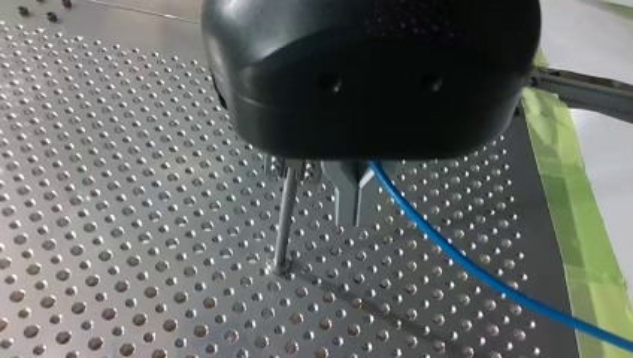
[INFO] farther item, point (200, 255) vs point (617, 48): point (617, 48)
[INFO] distance between point (172, 293) and point (48, 233): 4.0 inches
[INFO] distance camera to point (48, 233): 12.8 inches
[INFO] point (172, 293) observed depth: 12.2 inches
[INFO] depth to point (157, 66): 17.8 inches
[INFO] measured depth of point (111, 179): 14.2 inches
